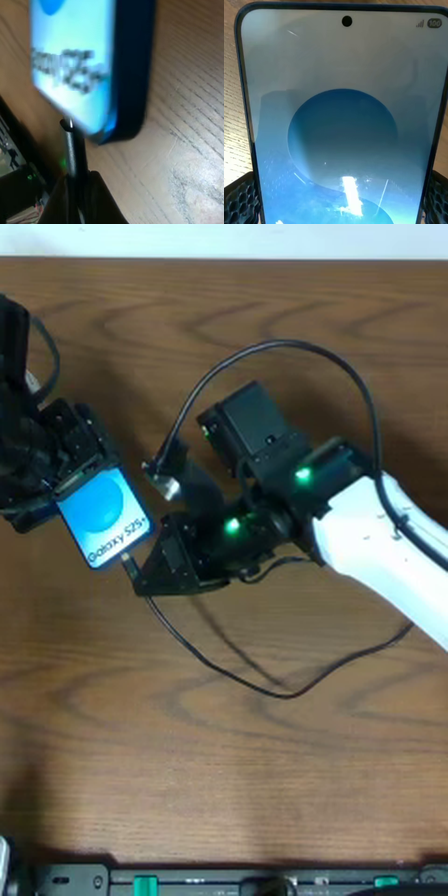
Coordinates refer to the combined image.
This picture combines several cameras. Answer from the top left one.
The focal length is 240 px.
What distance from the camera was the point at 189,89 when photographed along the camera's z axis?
8.13 inches

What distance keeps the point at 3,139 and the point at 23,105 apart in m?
0.082

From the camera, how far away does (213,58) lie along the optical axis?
19.0cm

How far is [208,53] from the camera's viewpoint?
0.625 feet

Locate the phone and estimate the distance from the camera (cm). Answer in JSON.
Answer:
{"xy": [82, 46], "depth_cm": 4.7}

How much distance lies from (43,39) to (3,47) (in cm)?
37.1

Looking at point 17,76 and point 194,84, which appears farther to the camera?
point 17,76

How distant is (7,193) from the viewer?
0.329 m

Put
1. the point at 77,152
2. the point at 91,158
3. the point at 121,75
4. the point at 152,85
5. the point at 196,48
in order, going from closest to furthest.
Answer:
the point at 121,75
the point at 77,152
the point at 196,48
the point at 152,85
the point at 91,158

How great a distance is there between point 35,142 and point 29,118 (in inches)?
1.67

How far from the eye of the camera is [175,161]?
23.2cm

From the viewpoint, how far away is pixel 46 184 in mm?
360

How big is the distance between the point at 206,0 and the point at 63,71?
16.3 cm

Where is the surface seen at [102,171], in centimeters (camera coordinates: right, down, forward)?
(-1.3, 7.3, 30.0)

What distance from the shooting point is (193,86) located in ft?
0.669

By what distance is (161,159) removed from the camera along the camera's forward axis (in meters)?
0.240

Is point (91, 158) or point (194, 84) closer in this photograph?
point (194, 84)

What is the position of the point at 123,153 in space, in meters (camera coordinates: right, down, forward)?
(0.011, 0.045, 0.270)
